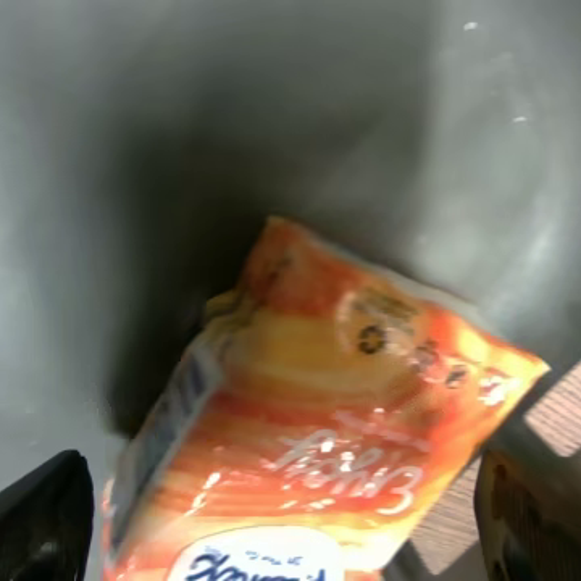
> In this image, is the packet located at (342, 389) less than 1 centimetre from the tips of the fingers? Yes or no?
No.
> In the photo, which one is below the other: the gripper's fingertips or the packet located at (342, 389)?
The gripper's fingertips.
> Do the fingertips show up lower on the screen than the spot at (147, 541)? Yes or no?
No.
